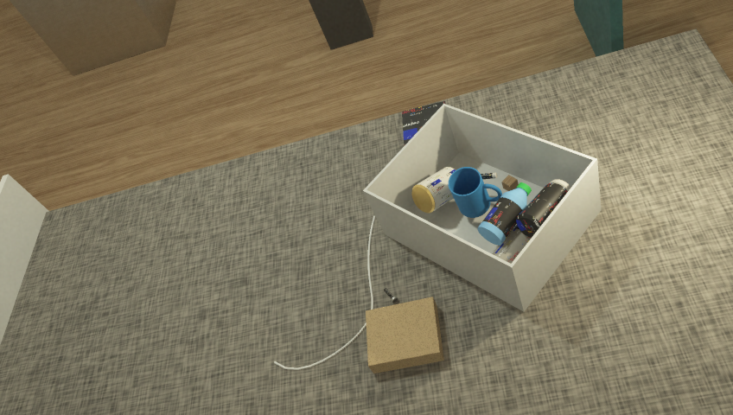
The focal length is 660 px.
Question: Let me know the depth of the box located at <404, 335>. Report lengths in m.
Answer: 1.36 m

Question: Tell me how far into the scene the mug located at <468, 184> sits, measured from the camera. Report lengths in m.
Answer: 1.51 m

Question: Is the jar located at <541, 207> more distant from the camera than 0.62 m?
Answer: yes

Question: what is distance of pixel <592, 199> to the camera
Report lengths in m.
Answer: 1.39 m

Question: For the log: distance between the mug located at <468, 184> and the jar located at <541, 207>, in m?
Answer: 0.23 m

